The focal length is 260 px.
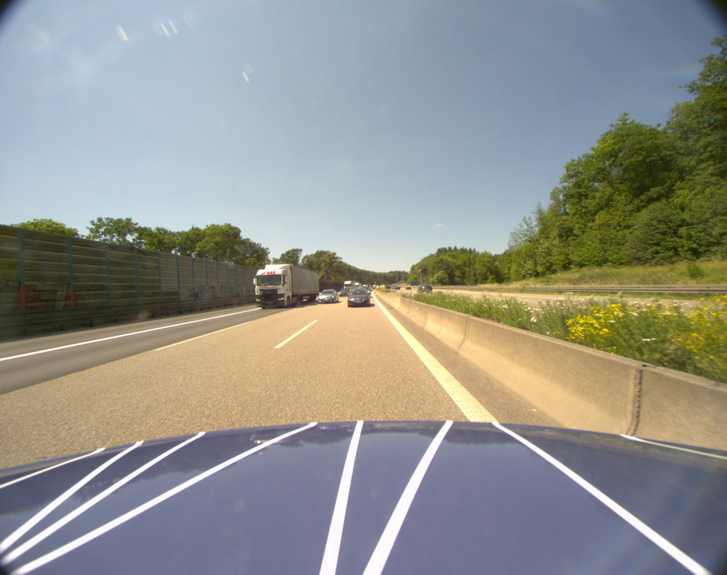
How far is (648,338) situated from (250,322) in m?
14.2

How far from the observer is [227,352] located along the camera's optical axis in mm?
7271

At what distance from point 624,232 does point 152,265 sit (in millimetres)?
44475

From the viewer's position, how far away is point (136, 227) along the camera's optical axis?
4979cm

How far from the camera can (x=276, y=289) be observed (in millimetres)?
22455

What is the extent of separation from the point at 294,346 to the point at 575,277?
1394 inches

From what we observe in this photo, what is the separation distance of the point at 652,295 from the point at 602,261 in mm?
14874

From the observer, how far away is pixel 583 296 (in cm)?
2467

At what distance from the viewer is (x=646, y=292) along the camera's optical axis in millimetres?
19878

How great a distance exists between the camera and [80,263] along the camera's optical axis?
14424 mm

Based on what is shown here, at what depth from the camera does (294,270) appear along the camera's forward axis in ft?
84.1

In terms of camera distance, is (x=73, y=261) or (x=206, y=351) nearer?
(x=206, y=351)

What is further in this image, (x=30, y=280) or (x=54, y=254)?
(x=54, y=254)

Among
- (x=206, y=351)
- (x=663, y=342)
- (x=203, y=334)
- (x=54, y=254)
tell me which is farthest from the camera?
(x=54, y=254)

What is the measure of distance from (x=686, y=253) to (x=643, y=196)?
10072 mm

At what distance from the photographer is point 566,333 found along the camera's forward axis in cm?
365

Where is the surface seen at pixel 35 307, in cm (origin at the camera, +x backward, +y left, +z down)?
(-1230, 1557, 95)

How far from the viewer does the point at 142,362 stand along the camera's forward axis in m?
6.52

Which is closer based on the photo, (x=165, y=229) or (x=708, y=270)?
(x=708, y=270)

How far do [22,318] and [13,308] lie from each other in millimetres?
557

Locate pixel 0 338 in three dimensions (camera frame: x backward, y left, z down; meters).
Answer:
(-11.02, 15.48, 2.15)

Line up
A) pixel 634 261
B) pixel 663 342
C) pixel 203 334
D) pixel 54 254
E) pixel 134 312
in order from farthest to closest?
pixel 634 261
pixel 134 312
pixel 54 254
pixel 203 334
pixel 663 342

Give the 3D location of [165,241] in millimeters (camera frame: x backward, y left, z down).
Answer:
(-54010, 40905, -9355)
